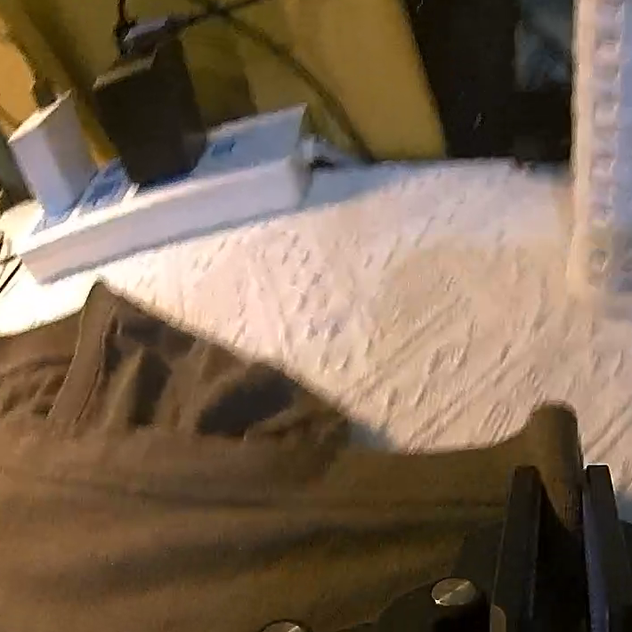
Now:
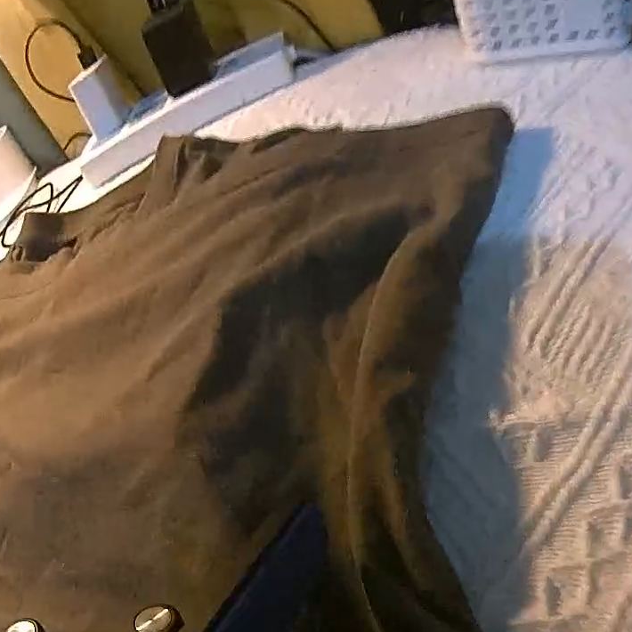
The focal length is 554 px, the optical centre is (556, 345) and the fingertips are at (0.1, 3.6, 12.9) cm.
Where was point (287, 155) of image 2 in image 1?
[254, 480]
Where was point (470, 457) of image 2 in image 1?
out of view
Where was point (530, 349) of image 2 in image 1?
out of view
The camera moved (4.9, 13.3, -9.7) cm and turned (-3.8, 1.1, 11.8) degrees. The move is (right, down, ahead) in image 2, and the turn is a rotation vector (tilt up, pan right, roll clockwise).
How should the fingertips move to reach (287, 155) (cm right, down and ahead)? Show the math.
Match in image 1: (254, 480)
Lens distortion: too large to triangulate
Depth by eye ≈ 22.4 cm
Right of the camera ≈ -12.4 cm
Down from the camera ≈ -8.8 cm
Offset = (right, down, depth) − fingertips = (-12.4, -8.8, 22.4) − (0.1, 3.6, 12.9) = (-12.5, -12.4, 9.5) cm
Between the fingers? no
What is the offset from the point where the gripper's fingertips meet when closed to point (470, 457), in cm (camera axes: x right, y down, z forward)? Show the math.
Match in image 1: out of view, so can't triangulate
Depth by eye ≈ 14.7 cm
Right of the camera = (x − centre x) × depth ÷ focal length = (470 − 556) × 14.7 ÷ 554 = -2.3 cm
Down from the camera = (y − centre y) × depth ÷ focal length = (457 − 345) × 14.7 ÷ 554 = 3.0 cm
Offset = (right, down, depth) − fingertips = (-2.3, 3.0, 14.7) − (0.1, 3.6, 12.9) = (-2.4, -0.6, 1.8) cm
Between the fingers? no
